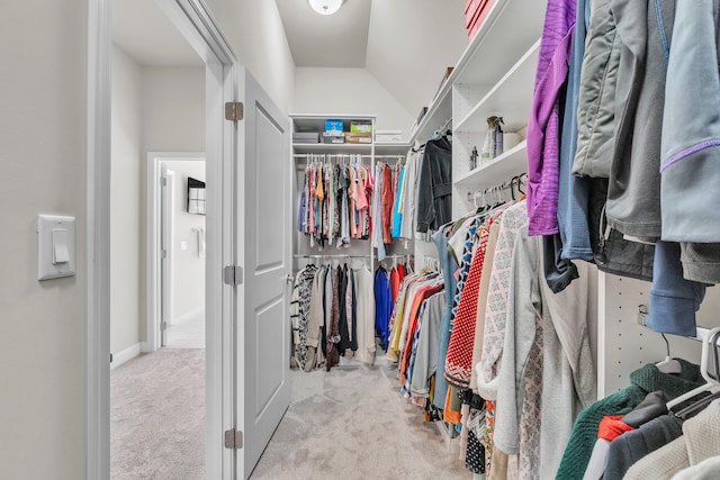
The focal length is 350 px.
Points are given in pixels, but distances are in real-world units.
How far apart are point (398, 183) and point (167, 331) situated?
10.1ft

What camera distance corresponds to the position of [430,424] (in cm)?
216

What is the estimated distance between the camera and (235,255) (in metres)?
1.63

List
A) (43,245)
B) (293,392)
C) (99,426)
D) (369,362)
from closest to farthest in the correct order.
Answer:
1. (43,245)
2. (99,426)
3. (293,392)
4. (369,362)

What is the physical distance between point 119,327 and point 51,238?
3.19m

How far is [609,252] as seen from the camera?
65cm

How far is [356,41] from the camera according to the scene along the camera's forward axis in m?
3.18

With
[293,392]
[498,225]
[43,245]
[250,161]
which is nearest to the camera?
[43,245]

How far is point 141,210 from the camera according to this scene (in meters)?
3.56

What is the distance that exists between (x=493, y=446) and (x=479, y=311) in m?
0.42

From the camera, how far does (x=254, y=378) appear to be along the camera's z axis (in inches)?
69.1

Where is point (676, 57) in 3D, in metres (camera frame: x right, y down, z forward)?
(0.38, -0.22, 0.43)

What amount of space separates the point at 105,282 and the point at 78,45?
1.65ft

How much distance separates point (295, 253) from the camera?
339cm

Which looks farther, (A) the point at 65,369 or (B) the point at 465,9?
(B) the point at 465,9

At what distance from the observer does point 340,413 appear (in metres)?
2.31

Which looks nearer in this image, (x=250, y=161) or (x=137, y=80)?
(x=250, y=161)

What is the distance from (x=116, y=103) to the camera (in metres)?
3.19

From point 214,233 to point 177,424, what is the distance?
1.40m

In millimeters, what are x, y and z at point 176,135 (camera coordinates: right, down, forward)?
(-1876, -1067, 3578)

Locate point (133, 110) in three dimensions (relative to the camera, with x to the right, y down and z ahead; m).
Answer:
(-2.22, -1.27, 3.44)

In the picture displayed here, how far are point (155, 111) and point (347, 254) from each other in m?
2.43

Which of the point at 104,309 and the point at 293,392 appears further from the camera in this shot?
the point at 293,392
